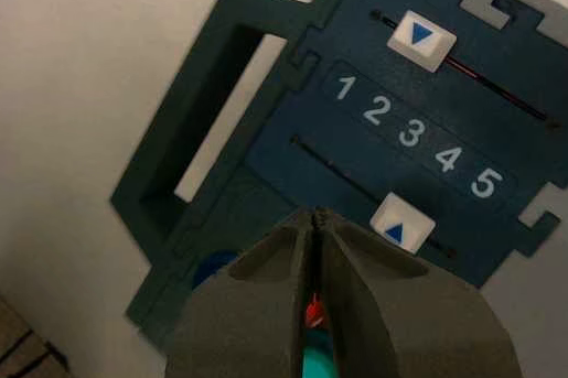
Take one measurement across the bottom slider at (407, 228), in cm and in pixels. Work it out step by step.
Actual span ≈ 1.9 cm
Edges: (378, 208), (425, 240)
Span in pixels = √((425 − 378)² + (240 − 208)²) = 57 px
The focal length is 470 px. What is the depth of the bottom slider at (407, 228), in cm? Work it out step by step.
Distance = focal length × actual span ÷ span in pixels = 470 × 1.9 ÷ 57 = 15.7 cm
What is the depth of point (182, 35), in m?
0.300
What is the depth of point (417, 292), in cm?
8.1
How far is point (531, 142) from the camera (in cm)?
15.2
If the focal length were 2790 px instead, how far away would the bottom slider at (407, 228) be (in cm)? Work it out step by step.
Distance = focal length × actual span ÷ span in pixels = 2790 × 1.9 ÷ 57 = 93.0 cm
